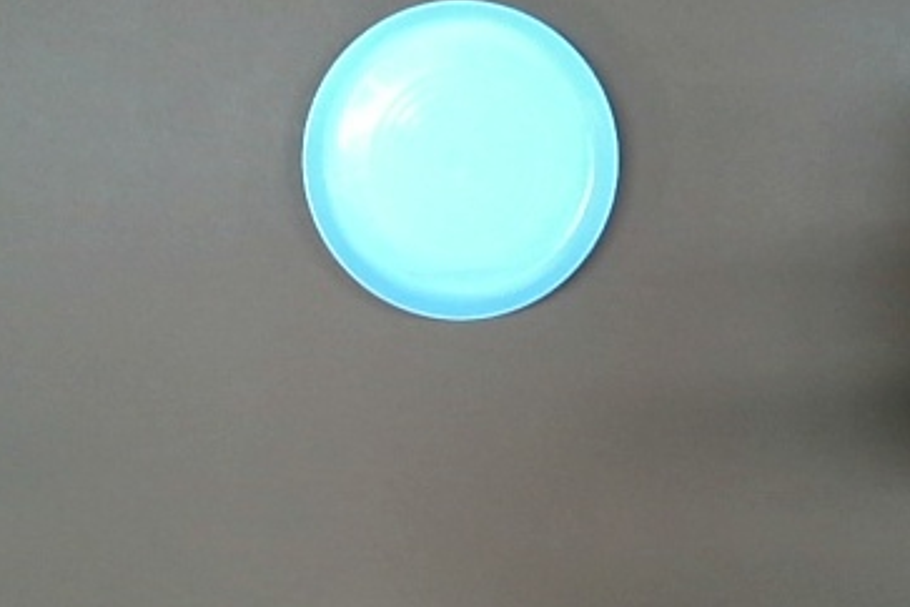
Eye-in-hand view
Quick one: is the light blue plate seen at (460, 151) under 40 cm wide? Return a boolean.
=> True
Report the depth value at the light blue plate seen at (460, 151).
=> 58.0 cm.
